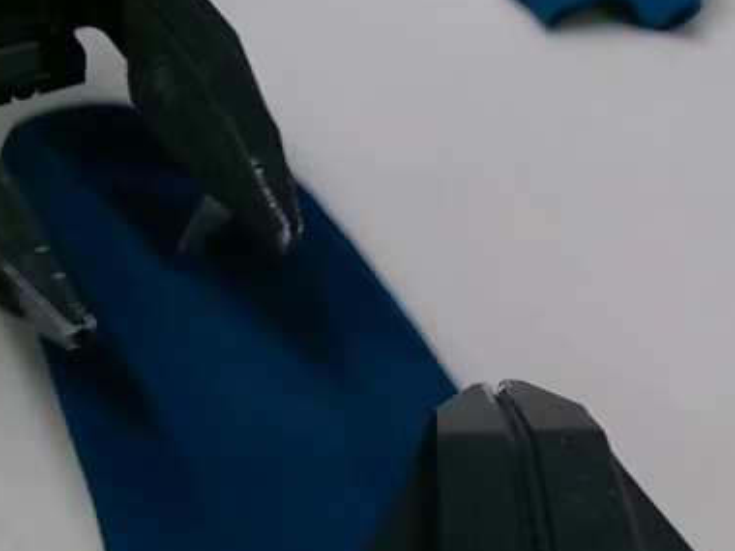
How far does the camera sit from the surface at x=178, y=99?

16.7 centimetres.

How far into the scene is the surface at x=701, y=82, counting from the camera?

26.6 centimetres.

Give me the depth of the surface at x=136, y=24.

16.7 centimetres.

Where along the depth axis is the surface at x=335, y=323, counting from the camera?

16.9 centimetres.

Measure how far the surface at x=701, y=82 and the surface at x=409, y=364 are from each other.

17.5 centimetres.

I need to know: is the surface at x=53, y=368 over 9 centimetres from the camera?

Yes.

